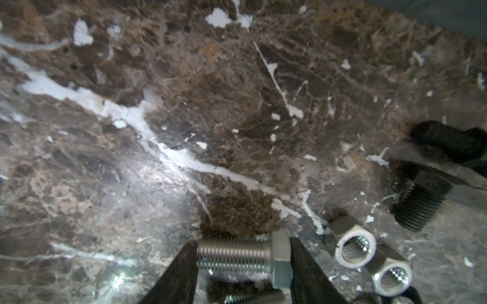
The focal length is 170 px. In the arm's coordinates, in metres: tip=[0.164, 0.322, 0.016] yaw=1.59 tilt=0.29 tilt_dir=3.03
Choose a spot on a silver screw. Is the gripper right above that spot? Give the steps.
Silver screw: at (237, 254)
Spot straight below the gripper: (243, 248)
Gap right in the image ≈ -0.004 m
Gap up in the image ≈ 0.001 m
Image right, in the arm's axes = (cos(yaw), sin(yaw)) = (cos(1.59), sin(1.59)) = (-0.019, 1.000)
Image up, in the arm's axes = (-sin(yaw), cos(yaw)) = (-1.000, -0.019)
Move = gap right × image right + gap up × image up = -0.004 × (-0.019, 1.000) + 0.001 × (-1.000, -0.019) = (-0.001, -0.004) m
Target = tip + move = (0.164, 0.322) + (-0.001, -0.004) = (0.163, 0.318) m
Length of the move = √((-0.001)² + (-0.004)²) = 0.004 m
Lined up (within 0.02 m)? 0.004 < 0.02, so yes
